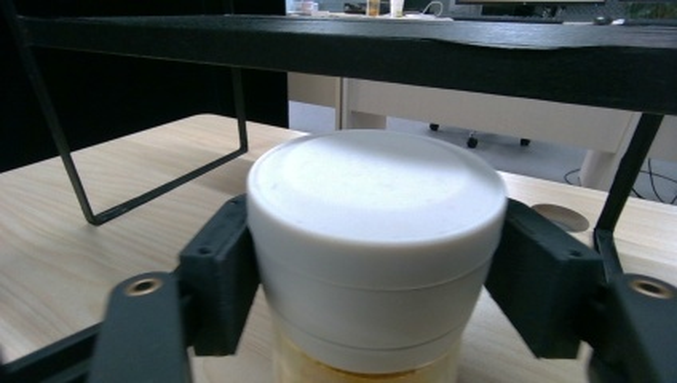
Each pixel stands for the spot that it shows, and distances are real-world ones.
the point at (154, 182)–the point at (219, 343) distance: 34.7 cm
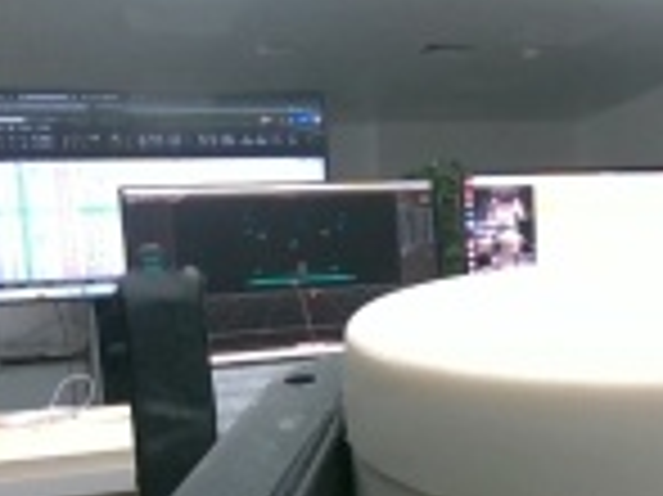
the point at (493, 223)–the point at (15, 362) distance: 278.7 cm
